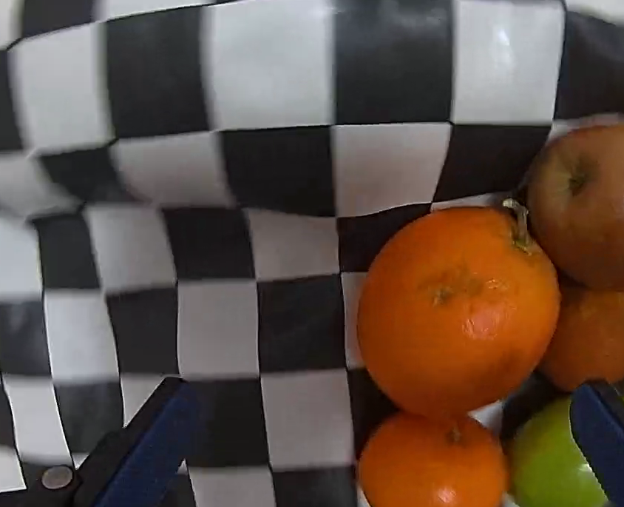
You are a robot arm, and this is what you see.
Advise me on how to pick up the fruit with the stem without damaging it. Grip it gently around its sides and avoid squeezing hard enough to bruise the skin.
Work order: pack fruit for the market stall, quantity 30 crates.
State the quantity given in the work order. The work order gives a quantity of 30 crates.
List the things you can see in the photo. There are several orange fruits, a reddish apple, a green fruit, a black and white checkered cloth and the tips of a gripper.
More than 4 in between the camera and the small orange at <432, 473>? Yes
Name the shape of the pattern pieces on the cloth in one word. Square
